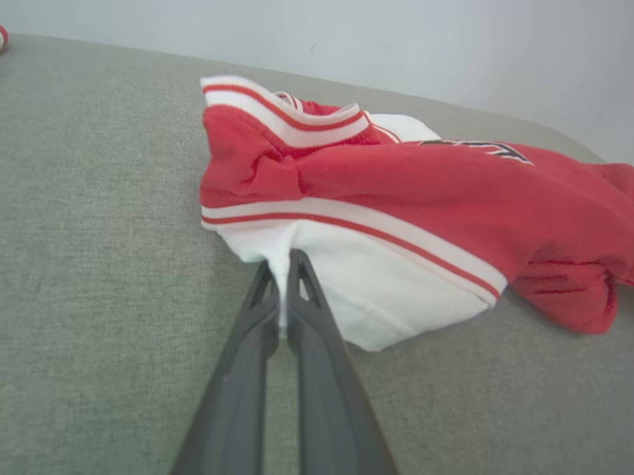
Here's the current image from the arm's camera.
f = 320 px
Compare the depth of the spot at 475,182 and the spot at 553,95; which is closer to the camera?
The spot at 475,182
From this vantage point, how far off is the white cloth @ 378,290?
Around 14.7 cm
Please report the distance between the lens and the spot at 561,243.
Around 17.4 cm
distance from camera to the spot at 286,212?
Around 14.6 cm
